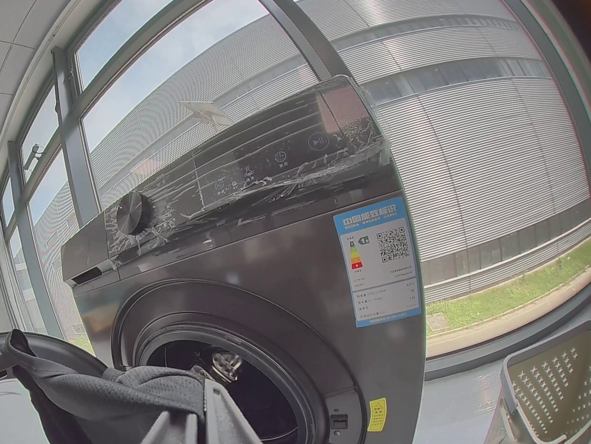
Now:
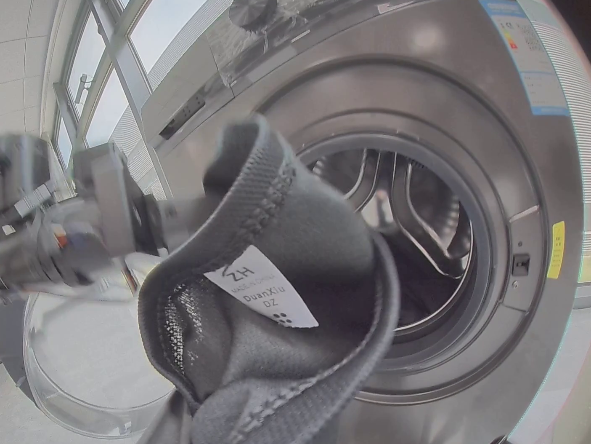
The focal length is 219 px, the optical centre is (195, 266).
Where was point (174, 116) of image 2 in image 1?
[82, 274]
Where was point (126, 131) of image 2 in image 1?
[63, 208]
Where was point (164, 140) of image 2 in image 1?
[76, 284]
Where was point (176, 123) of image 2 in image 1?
[83, 277]
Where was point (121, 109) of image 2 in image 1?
[63, 182]
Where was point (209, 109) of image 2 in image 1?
[103, 280]
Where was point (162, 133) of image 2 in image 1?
[74, 279]
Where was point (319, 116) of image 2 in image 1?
[174, 311]
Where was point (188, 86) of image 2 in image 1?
[90, 255]
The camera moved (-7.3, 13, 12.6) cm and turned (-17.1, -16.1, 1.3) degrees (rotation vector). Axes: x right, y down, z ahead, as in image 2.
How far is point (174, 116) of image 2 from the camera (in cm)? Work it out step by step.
Same point in image 1: (82, 274)
Lens distortion: too large to triangulate
Estimated depth: about 30.7 cm
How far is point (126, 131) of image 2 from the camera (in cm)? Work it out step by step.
Same point in image 1: (63, 208)
Lens distortion: too large to triangulate
Estimated depth: about 151.6 cm
